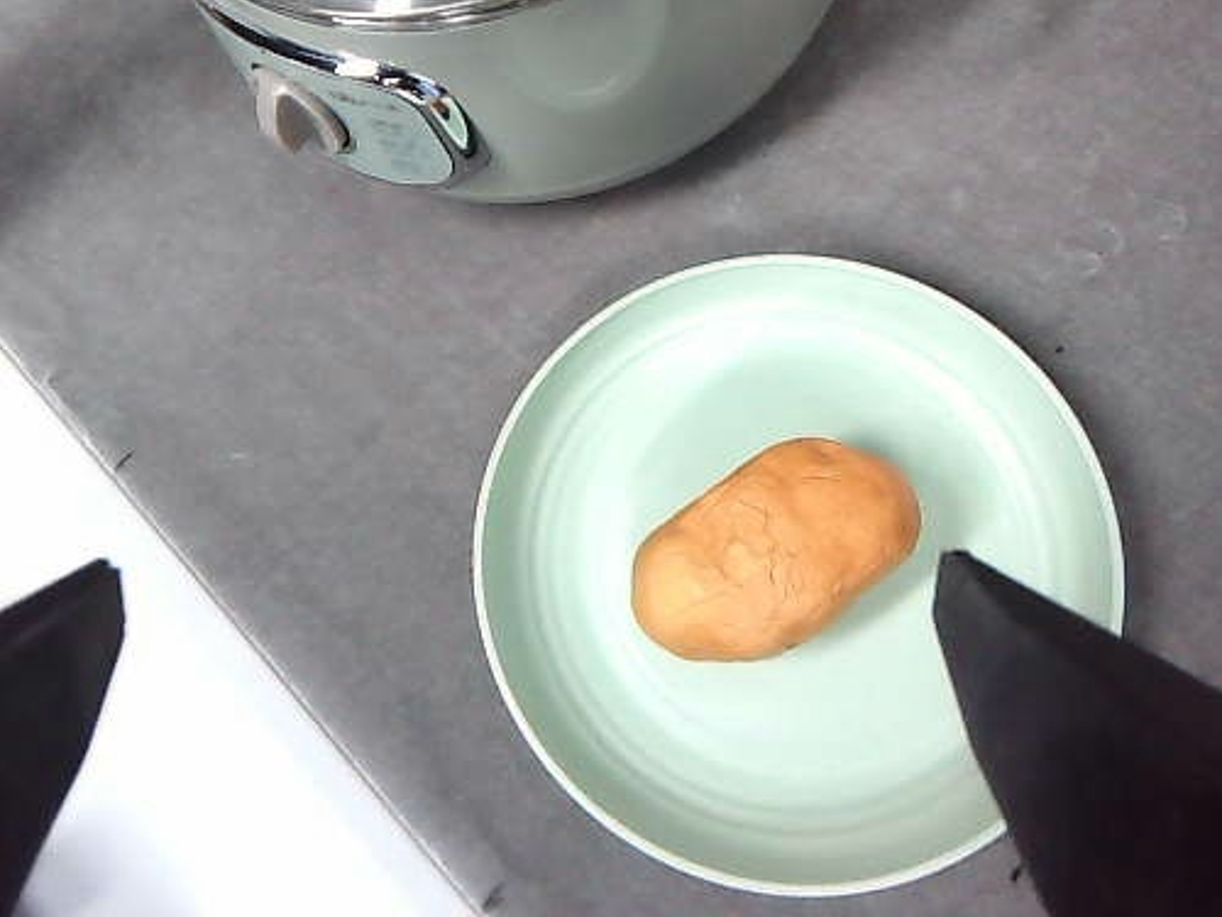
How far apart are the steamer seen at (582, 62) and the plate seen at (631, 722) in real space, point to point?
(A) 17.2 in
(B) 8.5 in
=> (B) 8.5 in
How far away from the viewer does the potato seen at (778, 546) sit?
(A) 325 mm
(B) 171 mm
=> (A) 325 mm
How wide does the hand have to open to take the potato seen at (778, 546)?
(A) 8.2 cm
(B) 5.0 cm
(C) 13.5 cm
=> (B) 5.0 cm
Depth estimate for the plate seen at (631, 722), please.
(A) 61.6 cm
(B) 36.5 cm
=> (B) 36.5 cm
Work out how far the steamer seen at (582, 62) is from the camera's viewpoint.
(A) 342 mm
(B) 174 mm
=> (A) 342 mm
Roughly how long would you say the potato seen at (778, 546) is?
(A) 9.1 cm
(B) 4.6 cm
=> (A) 9.1 cm
